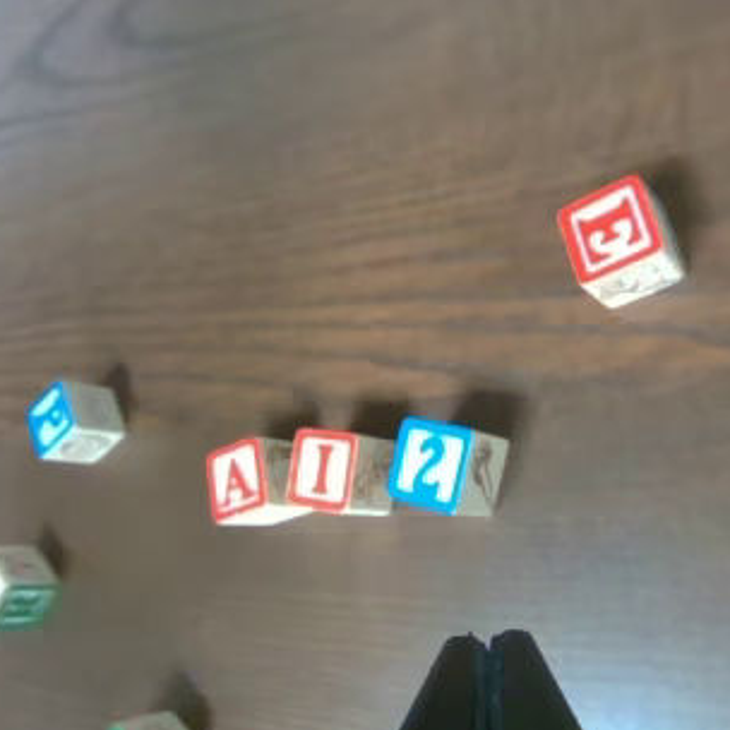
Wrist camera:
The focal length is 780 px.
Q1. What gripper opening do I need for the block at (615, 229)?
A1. 1.3 in.

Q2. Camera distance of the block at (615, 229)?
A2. 10.0 in.

